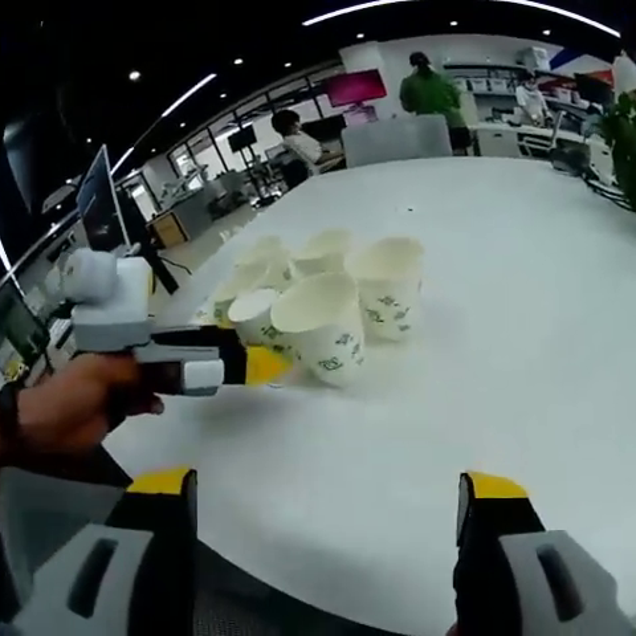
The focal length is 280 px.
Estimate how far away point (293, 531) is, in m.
0.17
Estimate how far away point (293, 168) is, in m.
2.99
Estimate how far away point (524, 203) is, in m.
0.41
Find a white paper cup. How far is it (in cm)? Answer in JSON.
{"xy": [317, 312], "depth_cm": 22.5}
